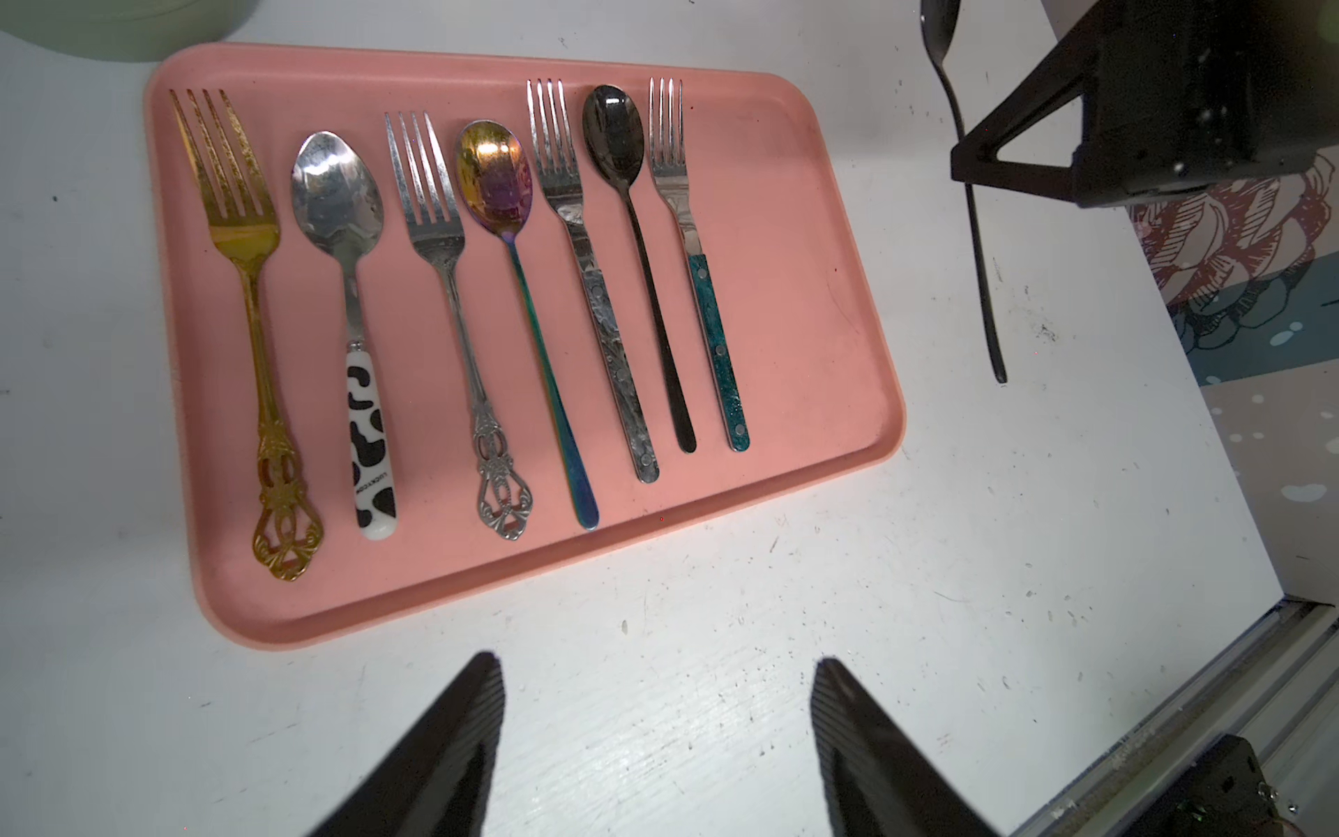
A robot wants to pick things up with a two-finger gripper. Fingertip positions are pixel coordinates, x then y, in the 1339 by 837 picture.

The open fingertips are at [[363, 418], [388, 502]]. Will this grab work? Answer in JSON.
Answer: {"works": false, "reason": "too_narrow"}

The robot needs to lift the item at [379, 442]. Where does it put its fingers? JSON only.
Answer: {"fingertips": [[328, 430], [411, 416]]}

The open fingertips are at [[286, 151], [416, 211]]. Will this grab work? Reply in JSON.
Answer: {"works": true}

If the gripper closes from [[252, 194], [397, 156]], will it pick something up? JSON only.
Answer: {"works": false, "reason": "blocked"}

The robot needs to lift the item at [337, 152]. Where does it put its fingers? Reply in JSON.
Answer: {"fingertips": [[273, 193], [408, 211]]}

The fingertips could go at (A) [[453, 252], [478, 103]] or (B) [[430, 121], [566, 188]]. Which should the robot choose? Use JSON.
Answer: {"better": "B", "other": "slips"}

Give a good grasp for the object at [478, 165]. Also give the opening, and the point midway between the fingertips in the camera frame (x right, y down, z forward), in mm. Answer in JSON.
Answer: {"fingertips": [[428, 202], [541, 161]], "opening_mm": 68, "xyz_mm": [-98, -120, 263]}

